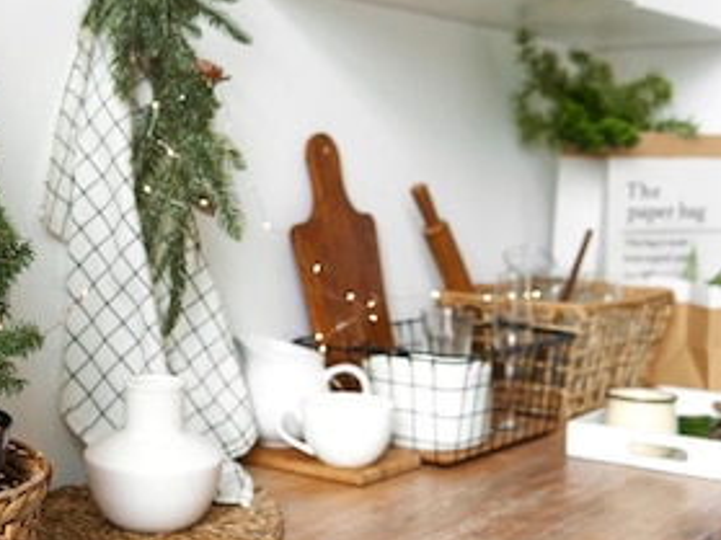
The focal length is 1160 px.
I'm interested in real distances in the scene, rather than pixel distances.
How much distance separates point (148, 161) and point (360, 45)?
57 cm

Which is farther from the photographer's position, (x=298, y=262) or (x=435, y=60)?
(x=435, y=60)

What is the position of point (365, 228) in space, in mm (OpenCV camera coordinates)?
(6, -60, 1687)

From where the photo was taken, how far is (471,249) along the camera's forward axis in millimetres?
2049

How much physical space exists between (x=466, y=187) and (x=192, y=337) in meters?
0.81

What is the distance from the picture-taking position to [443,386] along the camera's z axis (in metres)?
1.46

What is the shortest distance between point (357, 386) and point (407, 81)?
1.80ft

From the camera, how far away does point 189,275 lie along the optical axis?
1.32 meters

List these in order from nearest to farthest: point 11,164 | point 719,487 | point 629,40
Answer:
1. point 11,164
2. point 719,487
3. point 629,40

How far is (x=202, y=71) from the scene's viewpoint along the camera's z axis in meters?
1.26

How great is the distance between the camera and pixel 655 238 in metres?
2.12

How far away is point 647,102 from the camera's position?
2.14 metres

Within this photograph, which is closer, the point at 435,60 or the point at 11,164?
the point at 11,164

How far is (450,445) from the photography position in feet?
4.80

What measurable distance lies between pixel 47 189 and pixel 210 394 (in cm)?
31

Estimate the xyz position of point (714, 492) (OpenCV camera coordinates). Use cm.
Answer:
(40, 25, 140)

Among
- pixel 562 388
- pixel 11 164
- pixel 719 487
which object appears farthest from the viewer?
pixel 562 388

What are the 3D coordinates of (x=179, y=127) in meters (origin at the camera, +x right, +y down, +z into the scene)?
(-0.20, -0.16, 1.26)

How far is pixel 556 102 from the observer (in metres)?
2.12

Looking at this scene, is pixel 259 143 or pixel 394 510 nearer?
pixel 394 510

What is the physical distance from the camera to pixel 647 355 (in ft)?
6.29

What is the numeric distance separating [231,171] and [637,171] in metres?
0.93

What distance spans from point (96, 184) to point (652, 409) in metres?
0.77
